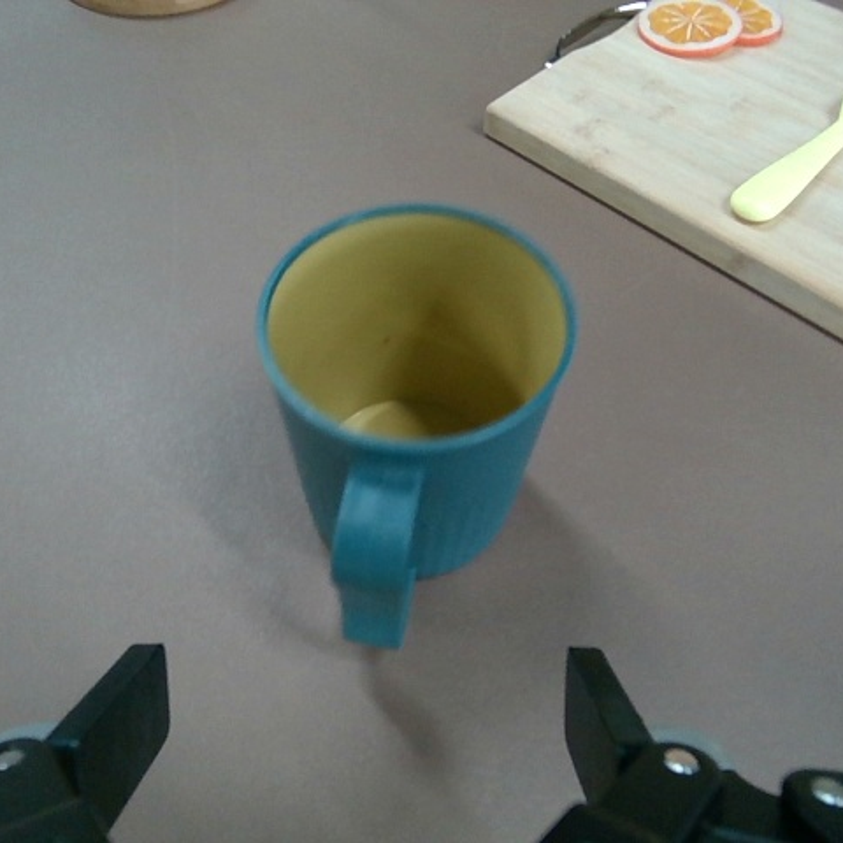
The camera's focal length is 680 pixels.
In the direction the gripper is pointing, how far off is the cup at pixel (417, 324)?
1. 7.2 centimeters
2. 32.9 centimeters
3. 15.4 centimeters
1. 7.2 centimeters
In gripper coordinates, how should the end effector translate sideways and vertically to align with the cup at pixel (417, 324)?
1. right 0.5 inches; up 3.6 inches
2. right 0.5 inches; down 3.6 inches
1. right 0.5 inches; up 3.6 inches
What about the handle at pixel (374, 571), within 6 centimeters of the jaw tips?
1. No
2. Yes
2. Yes
